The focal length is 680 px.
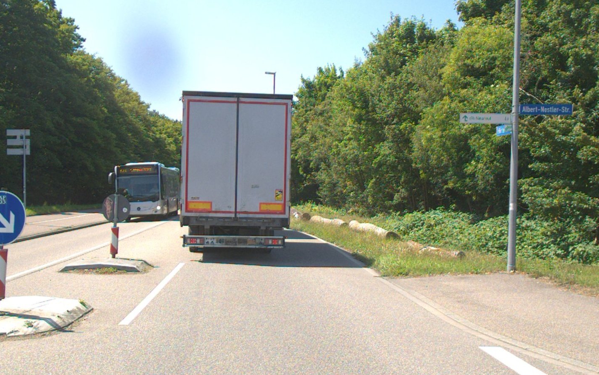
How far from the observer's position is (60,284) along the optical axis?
450 inches

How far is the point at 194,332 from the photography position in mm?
7658

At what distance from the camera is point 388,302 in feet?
33.6

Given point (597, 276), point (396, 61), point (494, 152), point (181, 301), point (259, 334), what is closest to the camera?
point (259, 334)

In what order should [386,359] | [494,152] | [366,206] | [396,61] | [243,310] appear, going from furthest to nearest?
[366,206] > [396,61] > [494,152] > [243,310] > [386,359]

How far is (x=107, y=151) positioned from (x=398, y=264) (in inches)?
2091

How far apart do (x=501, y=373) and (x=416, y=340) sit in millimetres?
1528

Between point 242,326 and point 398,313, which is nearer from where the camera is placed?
point 242,326

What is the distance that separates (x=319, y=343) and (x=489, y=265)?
25.2 feet

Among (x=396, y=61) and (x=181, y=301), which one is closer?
(x=181, y=301)

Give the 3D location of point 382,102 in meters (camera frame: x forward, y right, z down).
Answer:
(38.22, 4.59, -4.48)

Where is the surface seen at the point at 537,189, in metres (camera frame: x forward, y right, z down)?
(17.73, 6.11, 0.05)

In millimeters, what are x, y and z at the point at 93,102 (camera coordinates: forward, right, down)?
(59724, -18154, -7141)

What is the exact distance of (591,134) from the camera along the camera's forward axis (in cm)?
1887

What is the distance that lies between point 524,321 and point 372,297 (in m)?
2.65

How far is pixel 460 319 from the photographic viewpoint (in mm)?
8950

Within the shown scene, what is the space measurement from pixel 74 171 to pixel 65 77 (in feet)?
24.3

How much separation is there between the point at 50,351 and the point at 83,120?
51.1 meters

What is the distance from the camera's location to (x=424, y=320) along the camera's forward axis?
8.86 meters

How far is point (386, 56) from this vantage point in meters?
37.4

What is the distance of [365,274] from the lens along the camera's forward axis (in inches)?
554

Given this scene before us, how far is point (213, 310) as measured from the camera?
912cm

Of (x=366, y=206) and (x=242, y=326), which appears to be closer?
(x=242, y=326)
